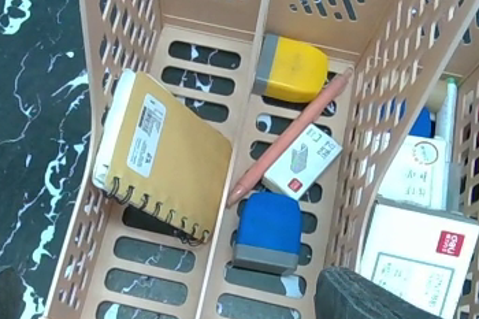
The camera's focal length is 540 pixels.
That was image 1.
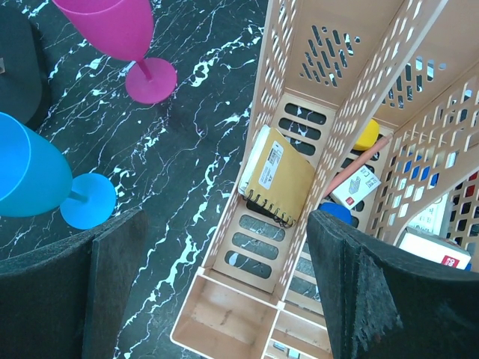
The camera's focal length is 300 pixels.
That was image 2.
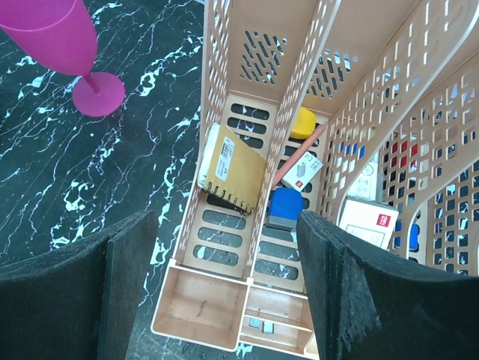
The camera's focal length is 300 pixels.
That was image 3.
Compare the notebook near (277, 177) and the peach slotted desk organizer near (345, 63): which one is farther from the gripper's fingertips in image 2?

peach slotted desk organizer

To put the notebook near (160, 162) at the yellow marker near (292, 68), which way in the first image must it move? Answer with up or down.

up

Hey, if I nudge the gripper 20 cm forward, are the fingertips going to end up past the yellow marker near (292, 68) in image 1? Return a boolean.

false

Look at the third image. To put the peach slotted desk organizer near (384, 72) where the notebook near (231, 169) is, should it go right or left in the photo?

left

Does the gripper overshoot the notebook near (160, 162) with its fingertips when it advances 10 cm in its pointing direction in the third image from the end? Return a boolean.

false

